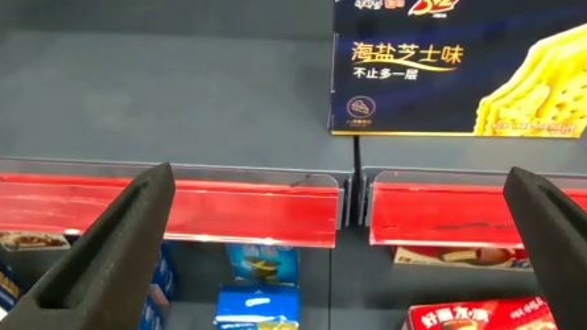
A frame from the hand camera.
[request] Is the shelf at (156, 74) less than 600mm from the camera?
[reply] yes
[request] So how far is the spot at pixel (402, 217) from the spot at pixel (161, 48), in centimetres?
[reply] approximately 22.9cm
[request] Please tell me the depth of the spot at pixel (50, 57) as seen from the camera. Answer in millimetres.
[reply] approximately 346mm
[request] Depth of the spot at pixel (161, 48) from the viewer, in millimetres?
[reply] approximately 349mm
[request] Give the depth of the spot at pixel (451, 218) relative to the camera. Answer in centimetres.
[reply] approximately 25.1cm
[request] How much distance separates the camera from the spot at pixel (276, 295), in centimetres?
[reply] approximately 49.6cm
